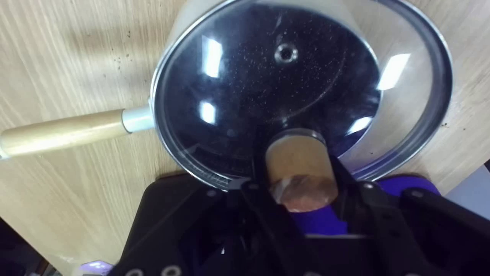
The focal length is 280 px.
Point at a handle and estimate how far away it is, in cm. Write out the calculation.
Position in the image: (65, 132)
Endpoints: (73, 117), (78, 145)
Size in the image = sqrt((78 - 73)^2 + (145 - 117)^2) = 28 px
Actual size: about 2.5 cm
Depth = focal length * actual size / size in the image = 280 * 2.5 / 28 = 25.0 cm
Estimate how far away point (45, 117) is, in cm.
34.4
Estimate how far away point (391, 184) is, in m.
0.382
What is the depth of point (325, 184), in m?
0.144
